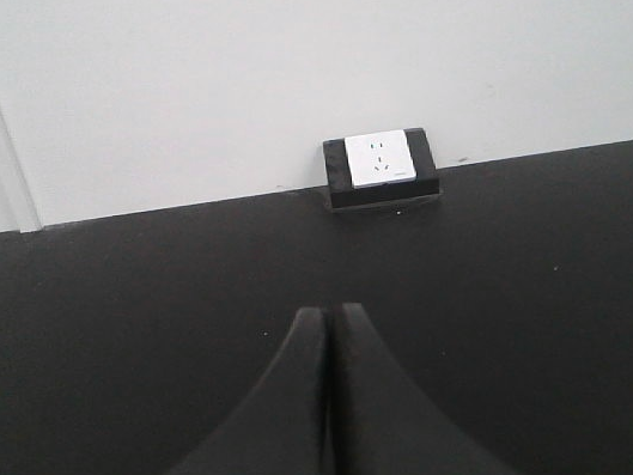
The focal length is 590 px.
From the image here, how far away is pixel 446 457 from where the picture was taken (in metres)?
0.069

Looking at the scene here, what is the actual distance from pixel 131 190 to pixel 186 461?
0.814m

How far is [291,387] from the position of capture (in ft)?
0.283

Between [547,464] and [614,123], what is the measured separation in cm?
61.3

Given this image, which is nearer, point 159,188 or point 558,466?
point 558,466

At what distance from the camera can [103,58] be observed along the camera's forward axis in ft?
2.474

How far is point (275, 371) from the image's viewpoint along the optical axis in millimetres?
92

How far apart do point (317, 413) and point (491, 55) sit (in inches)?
30.73

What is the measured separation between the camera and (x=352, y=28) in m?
0.751

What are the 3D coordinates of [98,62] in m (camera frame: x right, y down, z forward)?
(-0.280, -0.225, 0.756)

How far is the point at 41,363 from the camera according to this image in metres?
0.553

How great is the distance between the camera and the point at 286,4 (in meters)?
0.733

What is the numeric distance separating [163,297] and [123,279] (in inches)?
2.96

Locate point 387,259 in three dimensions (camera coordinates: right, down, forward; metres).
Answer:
(0.076, 0.023, 0.636)

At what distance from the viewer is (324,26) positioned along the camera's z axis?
2.456 feet

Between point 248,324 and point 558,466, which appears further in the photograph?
point 248,324

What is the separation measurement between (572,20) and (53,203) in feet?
2.458

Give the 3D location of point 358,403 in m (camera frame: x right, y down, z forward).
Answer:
(0.006, 0.023, 0.083)

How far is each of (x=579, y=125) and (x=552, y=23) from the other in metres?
0.155

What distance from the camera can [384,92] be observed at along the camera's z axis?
0.794 m

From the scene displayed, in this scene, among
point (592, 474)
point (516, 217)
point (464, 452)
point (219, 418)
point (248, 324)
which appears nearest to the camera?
point (464, 452)

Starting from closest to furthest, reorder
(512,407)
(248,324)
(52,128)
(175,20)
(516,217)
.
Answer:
(512,407) < (248,324) < (516,217) < (175,20) < (52,128)

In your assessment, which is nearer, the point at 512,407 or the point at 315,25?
the point at 512,407
